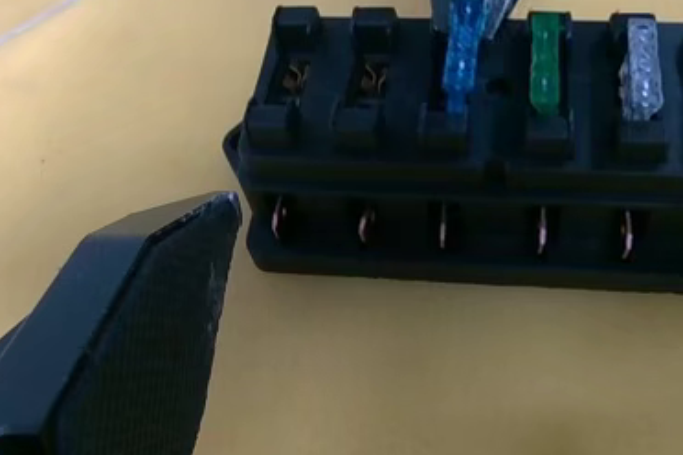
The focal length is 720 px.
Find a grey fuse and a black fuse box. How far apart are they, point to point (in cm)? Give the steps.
Grey fuse: pixel (641, 87), depth ≈ 11.5 cm
Black fuse box: pixel (364, 178), depth ≈ 12.2 cm
Difference across the image ≈ 4.7 cm
Depth difference = 12.2 − 11.5 = 0.7 cm
Total distance = √(difference across the image² + depth difference²) = √(4.7² + 0.7²) = 4.8 cm
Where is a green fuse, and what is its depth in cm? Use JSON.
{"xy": [548, 26], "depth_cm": 12.3}
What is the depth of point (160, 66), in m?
0.17
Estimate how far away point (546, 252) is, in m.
0.13
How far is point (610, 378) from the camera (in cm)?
12.3
